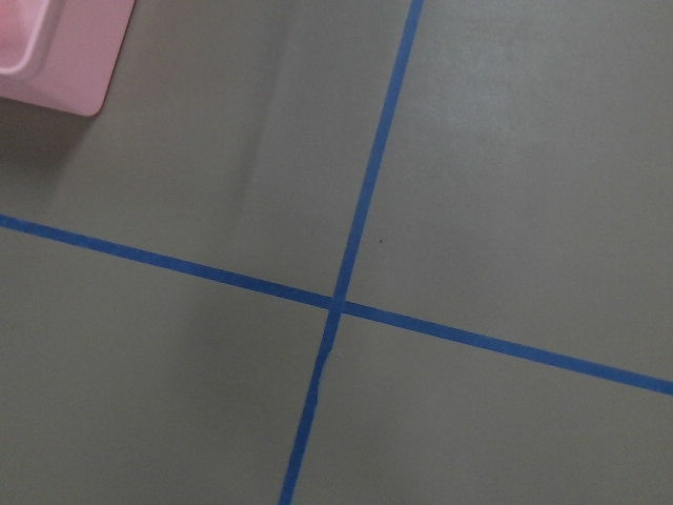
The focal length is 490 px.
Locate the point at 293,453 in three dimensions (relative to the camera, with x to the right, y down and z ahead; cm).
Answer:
(-3.3, 15.4, 37.0)

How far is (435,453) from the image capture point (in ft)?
1.195

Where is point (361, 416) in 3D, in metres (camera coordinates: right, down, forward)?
(0.018, 0.126, 0.370)

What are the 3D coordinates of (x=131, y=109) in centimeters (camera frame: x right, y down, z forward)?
(-17.1, -11.7, 40.4)

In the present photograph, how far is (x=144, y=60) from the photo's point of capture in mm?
408

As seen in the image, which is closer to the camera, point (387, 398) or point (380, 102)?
point (387, 398)

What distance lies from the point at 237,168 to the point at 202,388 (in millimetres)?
176

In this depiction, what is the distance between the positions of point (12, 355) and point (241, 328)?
0.614 feet

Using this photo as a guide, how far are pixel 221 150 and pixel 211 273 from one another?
100 millimetres

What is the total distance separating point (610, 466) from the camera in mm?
357

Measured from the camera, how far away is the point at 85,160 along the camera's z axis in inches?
15.83

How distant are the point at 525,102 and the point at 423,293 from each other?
17.3 centimetres

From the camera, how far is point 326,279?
38.2 centimetres

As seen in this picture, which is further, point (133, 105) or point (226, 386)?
point (133, 105)

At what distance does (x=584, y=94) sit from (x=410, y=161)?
14.8 centimetres

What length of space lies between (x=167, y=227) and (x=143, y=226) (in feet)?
0.066

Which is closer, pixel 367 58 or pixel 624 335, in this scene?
pixel 624 335

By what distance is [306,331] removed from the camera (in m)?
0.378

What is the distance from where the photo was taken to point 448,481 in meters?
0.362

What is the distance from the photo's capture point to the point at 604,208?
1.233 feet

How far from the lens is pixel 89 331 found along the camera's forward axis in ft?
1.271
